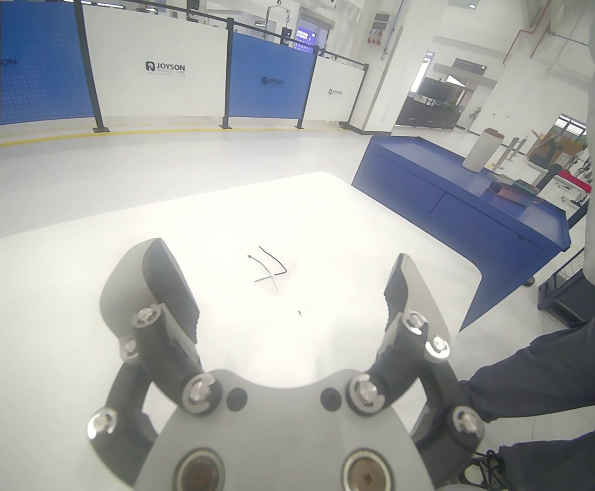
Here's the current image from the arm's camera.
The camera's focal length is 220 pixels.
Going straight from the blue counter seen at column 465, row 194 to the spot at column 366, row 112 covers 444 centimeters.
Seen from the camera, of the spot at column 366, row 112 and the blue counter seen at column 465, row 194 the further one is the spot at column 366, row 112.
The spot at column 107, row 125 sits 229 centimeters from the camera.
